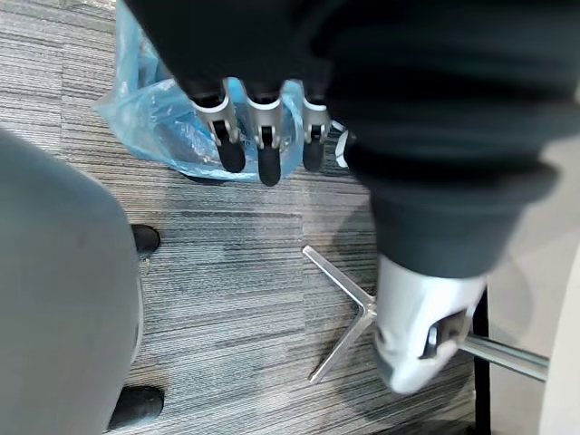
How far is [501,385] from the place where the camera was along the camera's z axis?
791mm

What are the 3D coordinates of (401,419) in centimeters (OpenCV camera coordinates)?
(29.0, 54.5, 76.7)

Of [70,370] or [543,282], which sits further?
[543,282]

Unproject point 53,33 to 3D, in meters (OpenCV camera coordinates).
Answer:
(-0.430, -0.334, 0.469)

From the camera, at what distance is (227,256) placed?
0.59 m

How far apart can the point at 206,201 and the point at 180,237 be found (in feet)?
0.29

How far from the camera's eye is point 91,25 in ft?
1.62

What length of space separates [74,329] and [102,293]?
22 mm

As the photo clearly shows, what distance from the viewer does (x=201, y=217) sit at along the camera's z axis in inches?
22.30

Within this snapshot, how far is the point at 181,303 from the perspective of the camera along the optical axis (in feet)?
1.79

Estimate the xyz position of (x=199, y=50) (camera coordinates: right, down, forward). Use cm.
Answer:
(-2.2, -3.9, 6.1)

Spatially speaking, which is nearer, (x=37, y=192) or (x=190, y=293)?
(x=37, y=192)

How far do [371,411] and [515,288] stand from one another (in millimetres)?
520

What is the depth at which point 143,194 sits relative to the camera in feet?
1.71

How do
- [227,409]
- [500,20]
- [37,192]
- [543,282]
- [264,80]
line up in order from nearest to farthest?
[500,20] → [264,80] → [37,192] → [227,409] → [543,282]

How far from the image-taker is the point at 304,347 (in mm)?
656

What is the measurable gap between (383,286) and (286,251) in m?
0.58

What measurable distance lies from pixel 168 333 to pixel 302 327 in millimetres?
292

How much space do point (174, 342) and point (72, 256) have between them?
1.578 feet

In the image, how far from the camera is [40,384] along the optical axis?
111 millimetres

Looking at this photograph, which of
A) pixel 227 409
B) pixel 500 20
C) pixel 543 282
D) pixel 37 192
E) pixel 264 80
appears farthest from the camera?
pixel 543 282

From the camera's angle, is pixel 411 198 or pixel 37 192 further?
pixel 37 192

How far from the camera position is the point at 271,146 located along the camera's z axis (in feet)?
0.52
